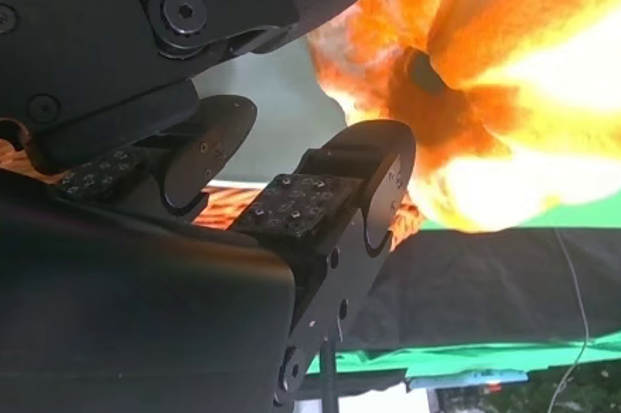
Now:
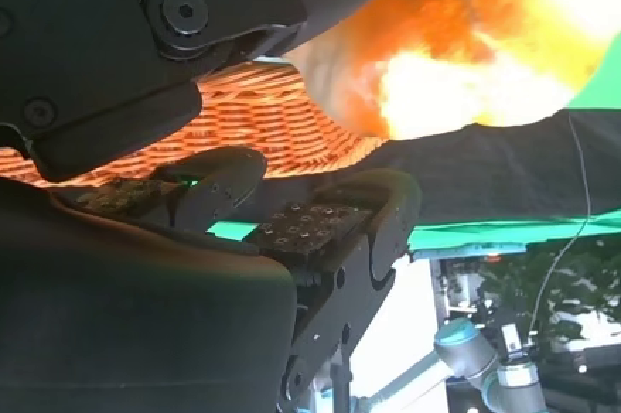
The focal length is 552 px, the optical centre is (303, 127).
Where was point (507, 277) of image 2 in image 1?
[509, 412]
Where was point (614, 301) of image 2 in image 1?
out of view
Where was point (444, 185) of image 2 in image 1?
[440, 305]
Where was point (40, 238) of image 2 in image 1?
on the gripper
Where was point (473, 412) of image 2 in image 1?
out of view
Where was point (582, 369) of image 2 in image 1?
out of view
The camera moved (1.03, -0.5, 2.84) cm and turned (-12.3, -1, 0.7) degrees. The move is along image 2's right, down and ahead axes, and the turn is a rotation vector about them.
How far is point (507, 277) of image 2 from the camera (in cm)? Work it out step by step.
In image 1: (509, 412)
Lens distortion: small
Without the rotation = (509, 412) rotated by (12.3, 1, -0.7) degrees = (506, 274)
Shift in y = 274 - 277 = -3 px, too small to triangulate
Depth ≈ 400.5 cm
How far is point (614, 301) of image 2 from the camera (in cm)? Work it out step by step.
In image 1: out of view, so can't triangulate
Depth ≈ 400.3 cm
